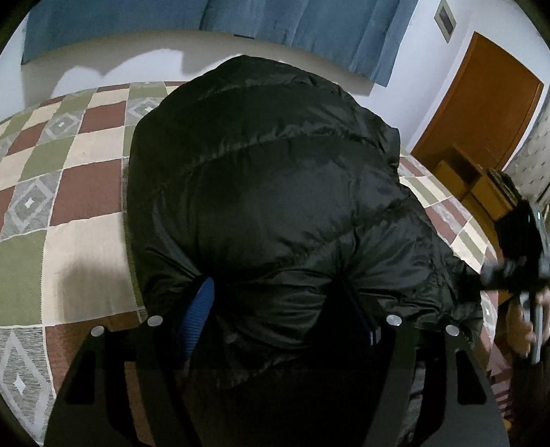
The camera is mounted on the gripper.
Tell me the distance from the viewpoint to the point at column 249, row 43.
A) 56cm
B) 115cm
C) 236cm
A

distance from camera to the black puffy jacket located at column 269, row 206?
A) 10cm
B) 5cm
A

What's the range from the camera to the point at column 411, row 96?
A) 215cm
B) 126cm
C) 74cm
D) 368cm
B

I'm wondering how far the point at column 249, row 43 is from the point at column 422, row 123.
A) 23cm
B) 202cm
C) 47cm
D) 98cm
B

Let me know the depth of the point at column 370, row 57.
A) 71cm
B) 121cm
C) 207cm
A

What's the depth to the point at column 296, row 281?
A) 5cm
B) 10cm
B

